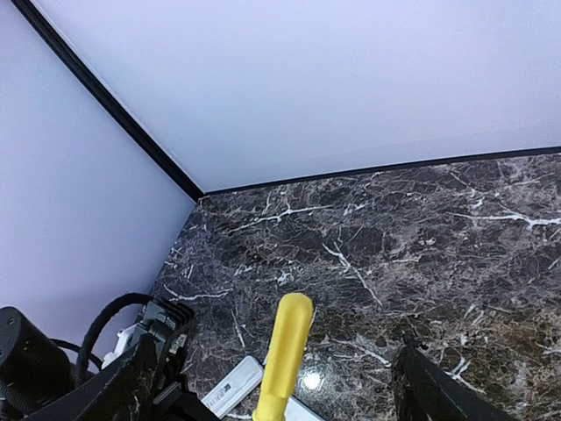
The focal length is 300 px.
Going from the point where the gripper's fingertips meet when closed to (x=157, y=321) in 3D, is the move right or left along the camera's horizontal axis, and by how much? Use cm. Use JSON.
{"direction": "left", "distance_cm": 6.2}

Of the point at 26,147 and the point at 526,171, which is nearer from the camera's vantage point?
the point at 526,171

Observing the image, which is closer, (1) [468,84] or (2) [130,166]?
(1) [468,84]

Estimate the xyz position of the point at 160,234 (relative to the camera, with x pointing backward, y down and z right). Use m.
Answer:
(-0.828, 0.068, -0.322)

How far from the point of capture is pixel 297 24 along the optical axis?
425mm

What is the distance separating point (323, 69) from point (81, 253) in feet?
2.207

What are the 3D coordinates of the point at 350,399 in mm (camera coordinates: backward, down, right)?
(-337, 250, 104)

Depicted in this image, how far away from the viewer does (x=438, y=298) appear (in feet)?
1.185

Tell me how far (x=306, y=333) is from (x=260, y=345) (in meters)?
0.360

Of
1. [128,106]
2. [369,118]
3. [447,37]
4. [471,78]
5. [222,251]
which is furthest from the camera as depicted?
[128,106]

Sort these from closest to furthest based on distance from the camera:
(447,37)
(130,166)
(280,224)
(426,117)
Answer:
(447,37), (426,117), (280,224), (130,166)

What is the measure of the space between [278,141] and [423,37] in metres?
0.379

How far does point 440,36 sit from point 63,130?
818 millimetres

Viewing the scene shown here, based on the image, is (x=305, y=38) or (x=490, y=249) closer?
(x=490, y=249)

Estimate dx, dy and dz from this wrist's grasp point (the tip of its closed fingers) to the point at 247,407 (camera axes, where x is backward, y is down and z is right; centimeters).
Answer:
(-30.6, 25.3, -3.8)

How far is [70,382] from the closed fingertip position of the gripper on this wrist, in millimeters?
185

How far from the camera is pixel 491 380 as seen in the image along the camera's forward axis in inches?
9.98

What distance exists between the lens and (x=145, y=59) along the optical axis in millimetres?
572

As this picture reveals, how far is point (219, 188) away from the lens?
88.3 centimetres

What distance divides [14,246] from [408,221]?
80.3cm

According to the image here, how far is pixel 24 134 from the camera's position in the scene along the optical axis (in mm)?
522

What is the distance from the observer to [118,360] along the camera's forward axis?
76 millimetres

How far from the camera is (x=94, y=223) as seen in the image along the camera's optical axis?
2.193ft

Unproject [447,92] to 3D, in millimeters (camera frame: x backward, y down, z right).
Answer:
(-418, -199, 294)

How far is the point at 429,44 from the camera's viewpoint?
0.370 m

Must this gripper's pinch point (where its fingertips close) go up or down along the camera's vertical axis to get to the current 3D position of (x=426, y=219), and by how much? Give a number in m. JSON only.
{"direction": "up", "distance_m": 0.038}

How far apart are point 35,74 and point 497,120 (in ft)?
3.324
